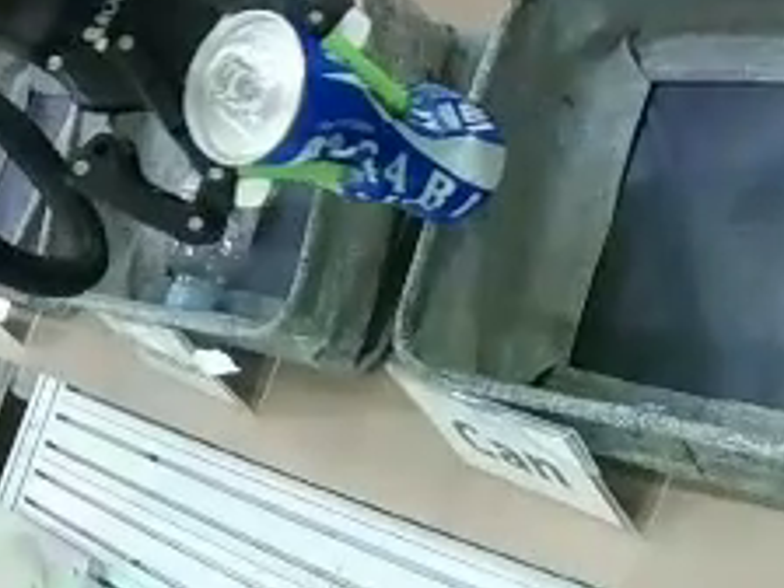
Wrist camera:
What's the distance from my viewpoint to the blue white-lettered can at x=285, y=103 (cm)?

40.9 centimeters

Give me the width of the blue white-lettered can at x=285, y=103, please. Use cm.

4.5 centimeters

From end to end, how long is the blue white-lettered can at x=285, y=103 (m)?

0.121 meters

